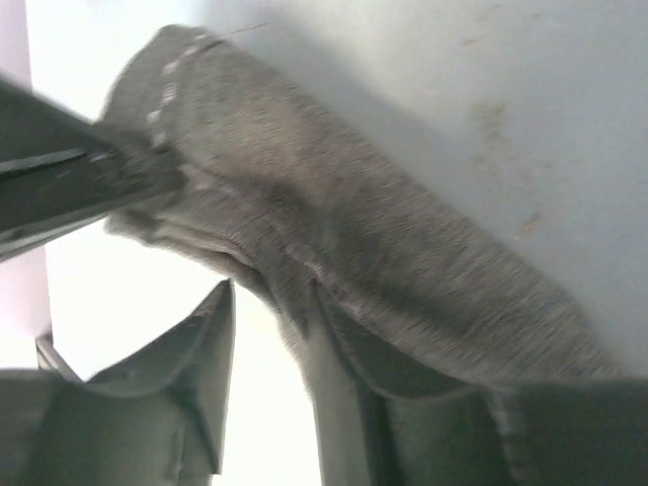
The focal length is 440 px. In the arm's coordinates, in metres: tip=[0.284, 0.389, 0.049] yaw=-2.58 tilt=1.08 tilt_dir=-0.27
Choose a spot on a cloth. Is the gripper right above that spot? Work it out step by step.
Cloth: pixel (297, 212)
Where the gripper would land: (326, 279)
Error right in the picture: about -0.014 m
Error up in the picture: about 0.025 m
Picture right, in the arm's axes = (cos(yaw), sin(yaw)) = (cos(-2.58), sin(-2.58)) = (-0.846, -0.533)
Picture up, in the arm's axes = (-sin(yaw), cos(yaw)) = (0.533, -0.846)
Move = error right * picture right + error up * picture up = -0.014 * (-0.846, -0.533) + 0.025 * (0.533, -0.846) = (0.025, -0.014) m
Goal = tip + move = (0.284, 0.389) + (0.025, -0.014) = (0.309, 0.375) m
Distance to move = sqrt(0.025^2 + (-0.014)^2) = 0.029 m
Lined up (within 0.02 m)? 0.029 >= 0.02, so no
